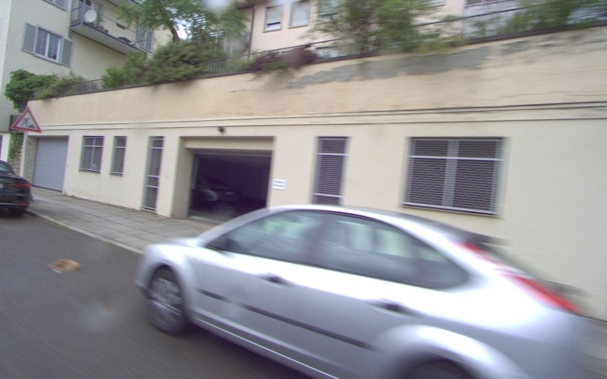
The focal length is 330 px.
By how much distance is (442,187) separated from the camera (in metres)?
13.6

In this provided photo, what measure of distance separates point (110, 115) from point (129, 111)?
1303mm

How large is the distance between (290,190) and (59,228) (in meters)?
5.75

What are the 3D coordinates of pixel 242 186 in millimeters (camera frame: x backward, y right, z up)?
(-21199, -3911, 165)

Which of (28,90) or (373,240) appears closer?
(373,240)

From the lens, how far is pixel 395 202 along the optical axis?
6.82m

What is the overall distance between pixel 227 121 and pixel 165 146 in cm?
275

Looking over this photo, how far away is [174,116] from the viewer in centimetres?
1069

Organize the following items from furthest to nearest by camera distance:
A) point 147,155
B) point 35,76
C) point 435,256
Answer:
point 35,76, point 147,155, point 435,256

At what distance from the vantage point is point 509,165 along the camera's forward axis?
5.86 meters

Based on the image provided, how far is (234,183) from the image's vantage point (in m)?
21.5

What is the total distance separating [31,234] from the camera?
6942 millimetres

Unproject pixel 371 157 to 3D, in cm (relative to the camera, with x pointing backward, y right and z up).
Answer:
(-717, 147, 66)

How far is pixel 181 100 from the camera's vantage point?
10.6m

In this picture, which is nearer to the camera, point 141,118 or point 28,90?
point 141,118

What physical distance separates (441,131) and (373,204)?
193cm

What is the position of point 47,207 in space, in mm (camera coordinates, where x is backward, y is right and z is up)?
(-10307, -8031, -537)

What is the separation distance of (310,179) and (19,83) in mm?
17763

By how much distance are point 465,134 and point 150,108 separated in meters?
9.91

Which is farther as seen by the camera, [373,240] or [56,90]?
[56,90]

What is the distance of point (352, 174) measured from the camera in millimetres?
7357

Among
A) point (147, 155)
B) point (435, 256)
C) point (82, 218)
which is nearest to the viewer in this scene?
point (435, 256)

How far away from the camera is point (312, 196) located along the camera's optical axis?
7906 millimetres
